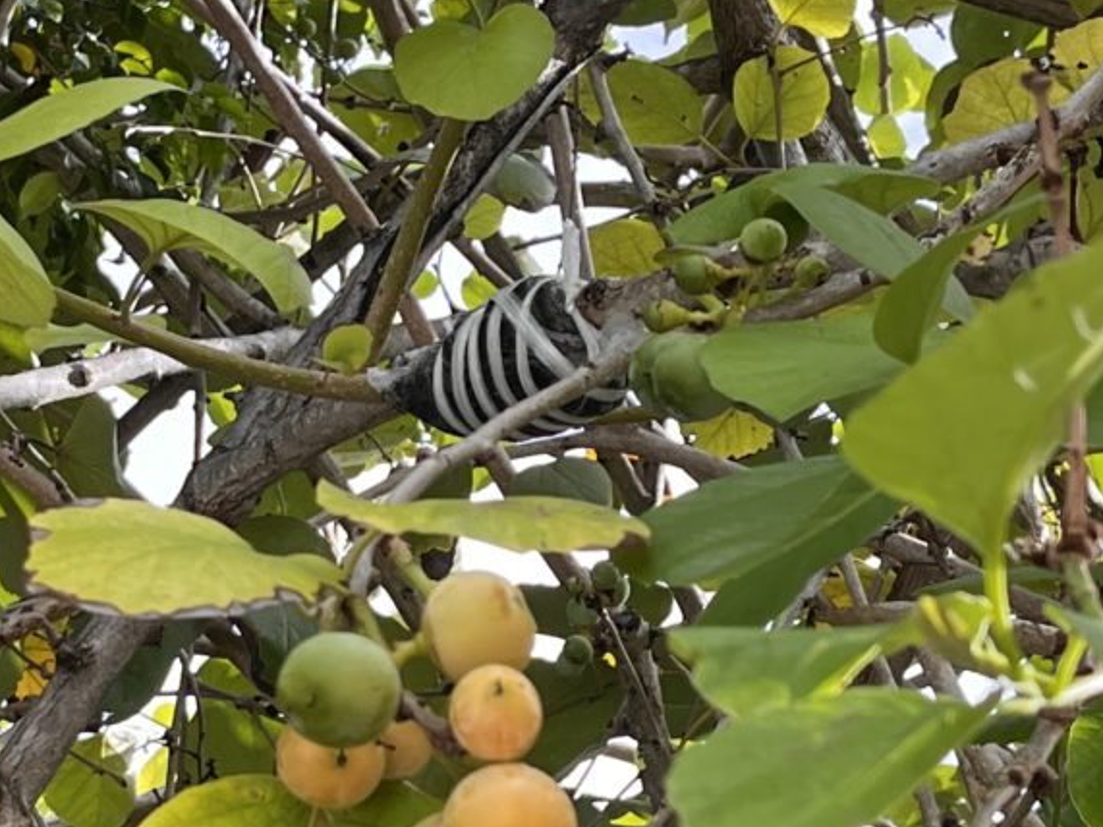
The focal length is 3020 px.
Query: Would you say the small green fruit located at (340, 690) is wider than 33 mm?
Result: No
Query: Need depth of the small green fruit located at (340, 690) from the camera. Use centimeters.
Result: 49.8
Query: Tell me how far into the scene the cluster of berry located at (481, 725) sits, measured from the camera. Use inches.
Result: 19.7
